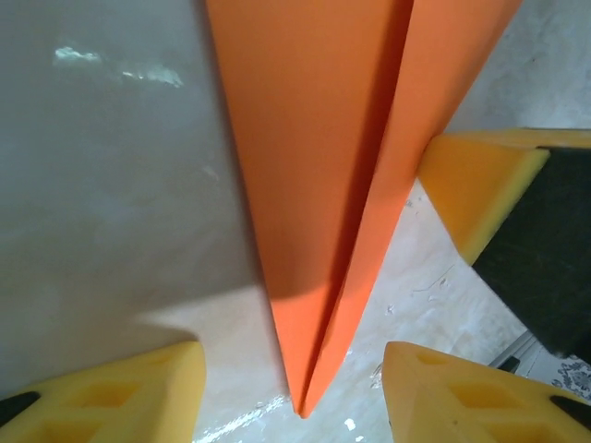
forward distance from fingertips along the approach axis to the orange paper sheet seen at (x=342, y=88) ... 0.024 m
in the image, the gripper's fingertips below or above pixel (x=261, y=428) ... above
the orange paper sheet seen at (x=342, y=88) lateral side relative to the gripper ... right
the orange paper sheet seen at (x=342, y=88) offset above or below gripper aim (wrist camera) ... 0.063 m up
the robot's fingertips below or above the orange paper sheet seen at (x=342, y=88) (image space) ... below
